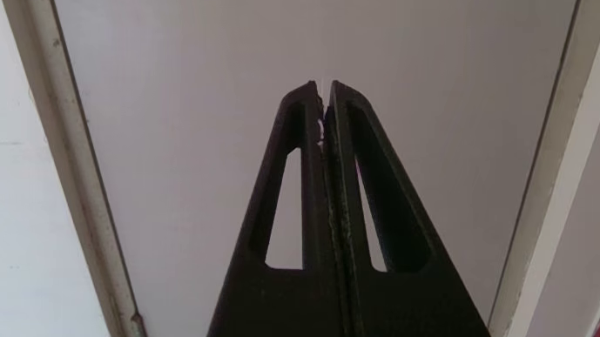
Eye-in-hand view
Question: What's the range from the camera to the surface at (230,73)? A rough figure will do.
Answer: The camera is 59 cm from the surface at (230,73).

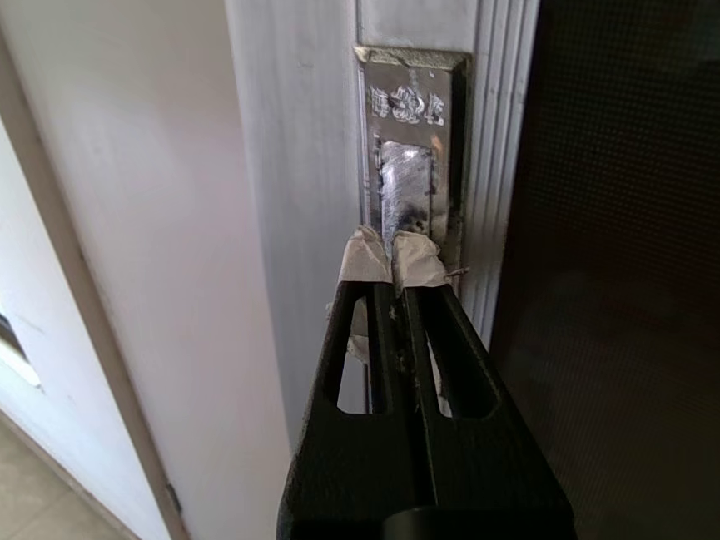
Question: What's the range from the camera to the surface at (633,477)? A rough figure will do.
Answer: The camera is 31 cm from the surface at (633,477).

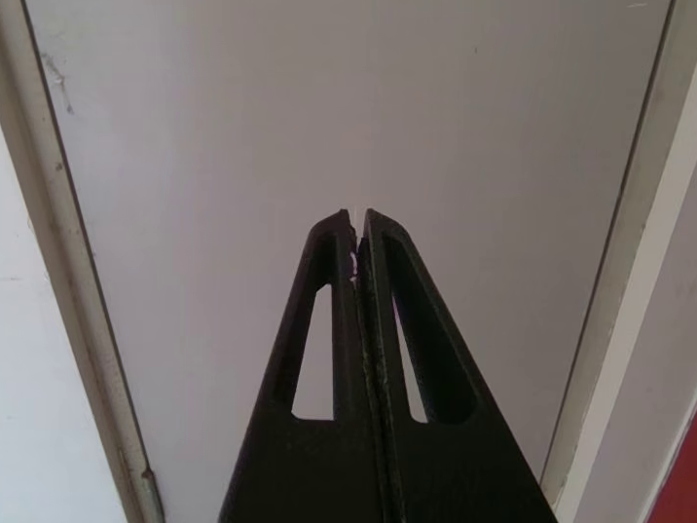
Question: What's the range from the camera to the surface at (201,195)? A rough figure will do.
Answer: The camera is 59 cm from the surface at (201,195).

